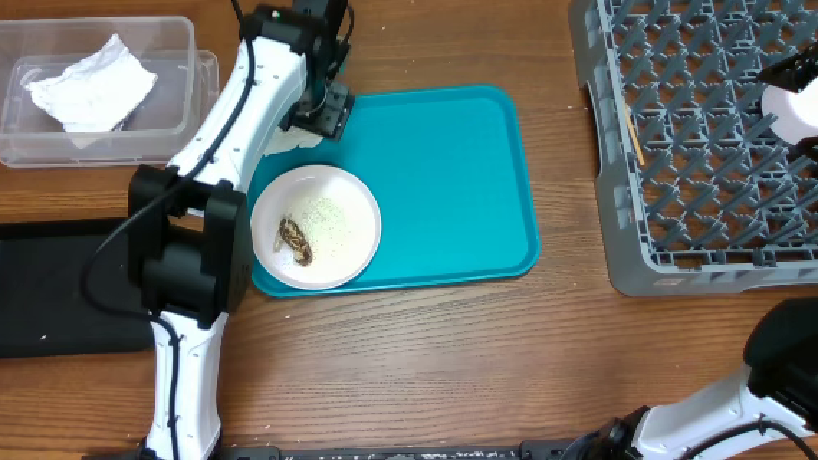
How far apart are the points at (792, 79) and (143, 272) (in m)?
0.607
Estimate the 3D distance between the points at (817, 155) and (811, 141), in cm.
2.7
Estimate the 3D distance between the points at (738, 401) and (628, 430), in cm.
18.6
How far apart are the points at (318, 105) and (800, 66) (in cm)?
49.2
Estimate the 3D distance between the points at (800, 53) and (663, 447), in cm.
40.4
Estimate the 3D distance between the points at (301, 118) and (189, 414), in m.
0.368
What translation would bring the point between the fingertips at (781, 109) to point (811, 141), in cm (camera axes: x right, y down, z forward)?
3.5, 3.3, 0.5
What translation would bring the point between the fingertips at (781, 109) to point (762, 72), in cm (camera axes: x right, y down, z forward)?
-3.3, -3.5, -2.2
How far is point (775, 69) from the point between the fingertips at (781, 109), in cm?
5.6
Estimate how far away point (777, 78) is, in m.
0.630
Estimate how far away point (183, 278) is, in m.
0.548
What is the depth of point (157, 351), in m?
0.602
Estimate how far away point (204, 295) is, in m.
0.549
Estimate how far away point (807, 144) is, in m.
0.698
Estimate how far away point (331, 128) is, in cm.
81.0
